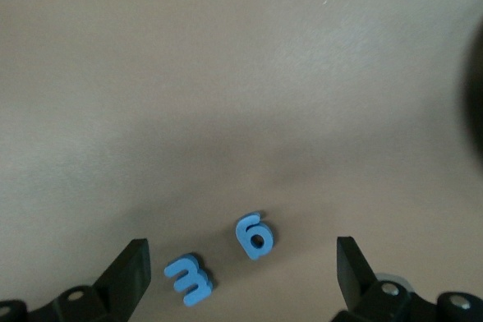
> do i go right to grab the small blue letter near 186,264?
No
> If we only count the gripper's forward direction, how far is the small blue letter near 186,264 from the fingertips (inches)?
2.8 inches
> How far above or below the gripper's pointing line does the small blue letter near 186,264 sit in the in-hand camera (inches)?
Down 2.1 inches
